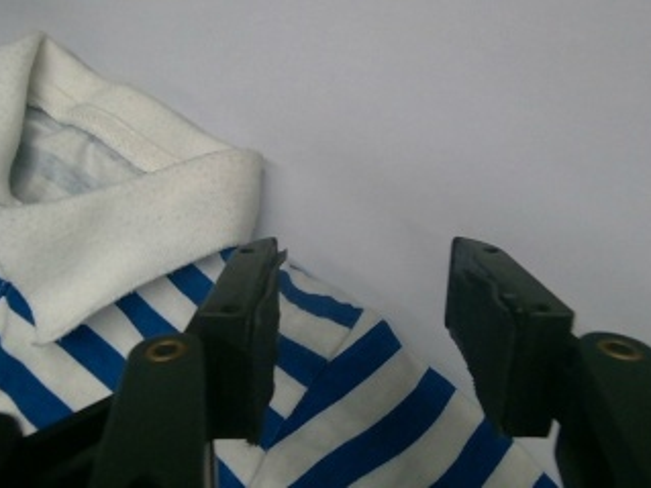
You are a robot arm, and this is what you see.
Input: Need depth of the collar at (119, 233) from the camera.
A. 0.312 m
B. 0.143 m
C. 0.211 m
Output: B
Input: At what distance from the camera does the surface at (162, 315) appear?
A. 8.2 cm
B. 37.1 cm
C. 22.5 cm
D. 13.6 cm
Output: D
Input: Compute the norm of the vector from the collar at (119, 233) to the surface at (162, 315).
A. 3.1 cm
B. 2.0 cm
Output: A
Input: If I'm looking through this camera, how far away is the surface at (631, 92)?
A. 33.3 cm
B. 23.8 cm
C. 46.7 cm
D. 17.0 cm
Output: D
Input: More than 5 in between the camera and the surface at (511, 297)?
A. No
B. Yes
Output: A
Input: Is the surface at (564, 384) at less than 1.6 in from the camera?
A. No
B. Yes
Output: A
